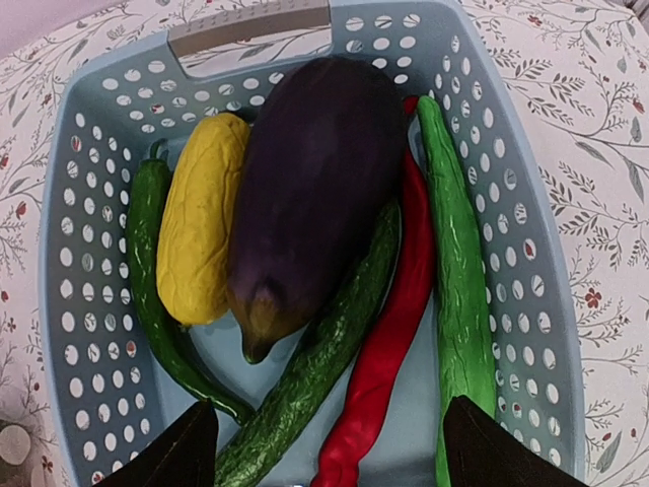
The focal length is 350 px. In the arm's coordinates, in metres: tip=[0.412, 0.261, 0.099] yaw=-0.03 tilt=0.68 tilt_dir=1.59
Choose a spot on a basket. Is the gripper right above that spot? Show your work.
Basket: at (116, 400)
Going straight down, the gripper lands at: (335, 384)
Gap right in the image ≈ -0.109 m
Gap up in the image ≈ -0.012 m
Image right, in the arm's axes = (cos(yaw), sin(yaw)) = (cos(-0.03), sin(-0.03)) = (1.000, -0.030)
Image up, in the arm's axes = (-sin(yaw), cos(yaw)) = (0.030, 1.000)
Move = gap right × image right + gap up × image up = -0.109 × (1.000, -0.030) + (-0.012) × (0.030, 1.000) = (-0.109, -0.009) m
New position = tip + move = (0.412, 0.261) + (-0.109, -0.009) = (0.303, 0.252) m
Distance to move = √((-0.109)² + (-0.009)²) = 0.109 m
Lined up (within 0.02 m)? 0.109 ≥ 0.02, so no
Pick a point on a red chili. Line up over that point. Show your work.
Red chili: at (352, 436)
Going straight down, the gripper lands at: (335, 384)
Gap right in the image ≈ 0.007 m
Gap up in the image ≈ -0.029 m
Image right, in the arm's axes = (cos(yaw), sin(yaw)) = (cos(-0.03), sin(-0.03)) = (1.000, -0.030)
Image up, in the arm's axes = (-sin(yaw), cos(yaw)) = (0.030, 1.000)
Move = gap right × image right + gap up × image up = 0.007 × (1.000, -0.030) + (-0.029) × (0.030, 1.000) = (0.006, -0.029) m
New position = tip + move = (0.412, 0.261) + (0.006, -0.029) = (0.418, 0.232) m
Distance to move = √(0.006² + (-0.029)²) = 0.030 m
Lined up before the move (within 0.02 m)? 0.030 ≥ 0.02, so no
